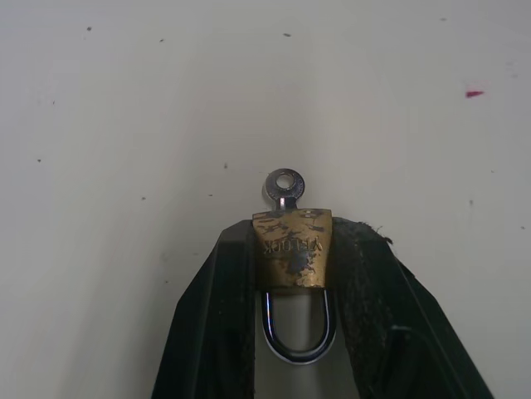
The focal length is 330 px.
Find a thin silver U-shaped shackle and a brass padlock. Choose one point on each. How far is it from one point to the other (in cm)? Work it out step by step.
Thin silver U-shaped shackle: pixel (284, 197), depth ~ 10.4 cm
Brass padlock: pixel (294, 237), depth ~ 8.8 cm
Offset in the image plane ~ 1.1 cm
Depth offset = 10.4 - 8.8 = 1.6 cm
Total distance = sqrt(offset in the image plane**2 + depth offset**2) = sqrt(1.1**2 + 1.6**2) = 1.9 cm
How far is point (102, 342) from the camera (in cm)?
9.3
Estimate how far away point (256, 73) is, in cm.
12.5
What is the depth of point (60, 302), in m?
0.097
